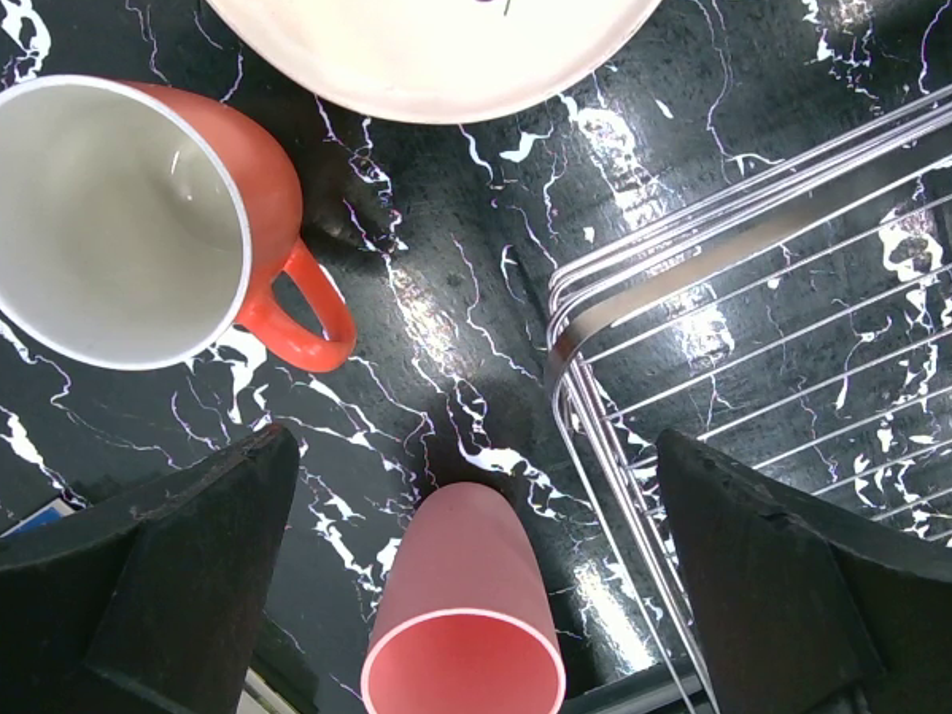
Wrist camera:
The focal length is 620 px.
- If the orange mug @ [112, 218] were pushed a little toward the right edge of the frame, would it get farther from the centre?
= no
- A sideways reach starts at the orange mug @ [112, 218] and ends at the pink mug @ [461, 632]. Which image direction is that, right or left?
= right
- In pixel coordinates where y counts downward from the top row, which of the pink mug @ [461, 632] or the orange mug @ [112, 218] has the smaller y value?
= the orange mug
